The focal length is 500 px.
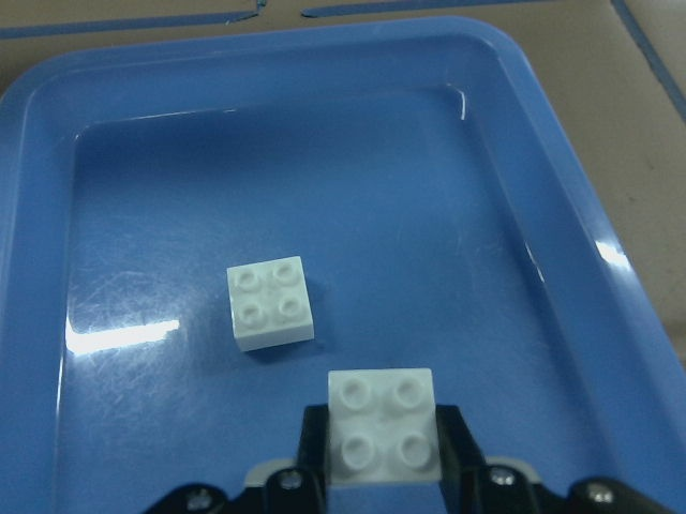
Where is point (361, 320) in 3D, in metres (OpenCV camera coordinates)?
(0.006, 0.030, 0.220)

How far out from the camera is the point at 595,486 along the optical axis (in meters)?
0.104

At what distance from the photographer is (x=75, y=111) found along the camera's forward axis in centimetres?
25.5

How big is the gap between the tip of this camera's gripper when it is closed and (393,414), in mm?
19

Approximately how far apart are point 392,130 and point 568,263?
11.5 cm

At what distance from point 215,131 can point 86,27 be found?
12.4cm

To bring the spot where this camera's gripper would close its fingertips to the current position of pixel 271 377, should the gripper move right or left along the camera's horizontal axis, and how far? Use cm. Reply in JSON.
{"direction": "left", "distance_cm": 4.3}

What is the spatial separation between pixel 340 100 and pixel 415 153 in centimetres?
5.5

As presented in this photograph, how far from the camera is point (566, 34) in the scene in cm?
32.0

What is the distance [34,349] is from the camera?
7.83 inches

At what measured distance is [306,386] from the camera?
20.6cm

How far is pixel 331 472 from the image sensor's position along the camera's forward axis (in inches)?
5.39

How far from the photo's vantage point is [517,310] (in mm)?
226

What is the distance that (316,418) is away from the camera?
146mm

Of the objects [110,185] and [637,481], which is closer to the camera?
[637,481]

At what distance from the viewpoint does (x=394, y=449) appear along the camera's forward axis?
141mm

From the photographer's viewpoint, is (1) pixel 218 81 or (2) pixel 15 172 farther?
(1) pixel 218 81

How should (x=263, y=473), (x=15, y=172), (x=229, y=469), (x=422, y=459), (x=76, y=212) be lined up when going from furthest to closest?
(x=76, y=212)
(x=15, y=172)
(x=229, y=469)
(x=263, y=473)
(x=422, y=459)

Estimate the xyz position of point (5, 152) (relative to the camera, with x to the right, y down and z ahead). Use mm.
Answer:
(-154, -45, 221)

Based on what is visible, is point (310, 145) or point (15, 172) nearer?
point (15, 172)

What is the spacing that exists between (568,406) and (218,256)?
0.549 ft

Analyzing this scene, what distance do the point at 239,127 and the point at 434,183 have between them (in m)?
0.109

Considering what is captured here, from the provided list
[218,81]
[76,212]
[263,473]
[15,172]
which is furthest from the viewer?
[218,81]

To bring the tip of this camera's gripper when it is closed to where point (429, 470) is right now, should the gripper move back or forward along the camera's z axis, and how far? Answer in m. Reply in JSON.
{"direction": "back", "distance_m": 0.021}

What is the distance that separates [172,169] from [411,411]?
0.179 m

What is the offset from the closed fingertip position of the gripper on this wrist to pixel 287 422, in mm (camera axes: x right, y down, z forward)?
(-36, 8, 40)

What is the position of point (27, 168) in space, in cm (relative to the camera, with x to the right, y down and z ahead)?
(-14.6, -3.9, 22.4)
